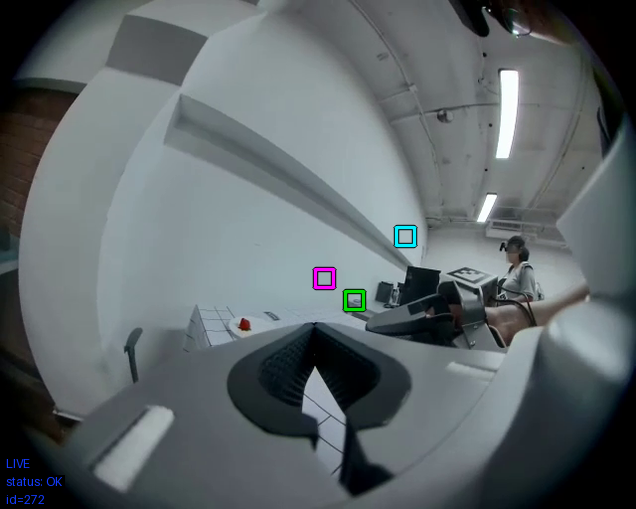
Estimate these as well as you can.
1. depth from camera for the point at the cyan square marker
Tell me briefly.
Its depth is about 1.846 meters.
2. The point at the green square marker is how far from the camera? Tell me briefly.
The camera is 1.255 meters from the point at the green square marker.
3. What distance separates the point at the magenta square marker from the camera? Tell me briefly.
Depth: 1.015 meters.
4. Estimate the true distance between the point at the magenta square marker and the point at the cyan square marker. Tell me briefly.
My estimate is 1.488 meters.
